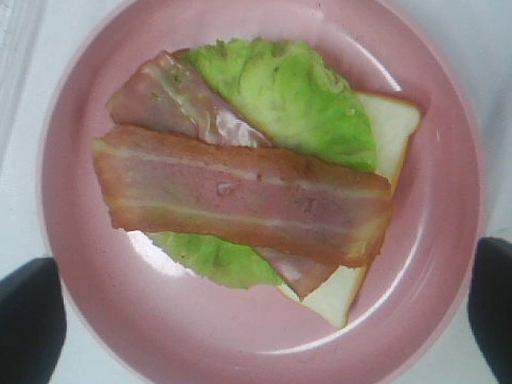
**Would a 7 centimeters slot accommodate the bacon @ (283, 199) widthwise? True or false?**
true

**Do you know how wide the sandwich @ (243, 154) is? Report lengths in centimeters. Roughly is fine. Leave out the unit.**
13

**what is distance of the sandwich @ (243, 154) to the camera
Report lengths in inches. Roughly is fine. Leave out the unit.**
9

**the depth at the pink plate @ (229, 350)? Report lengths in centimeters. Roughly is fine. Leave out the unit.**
27

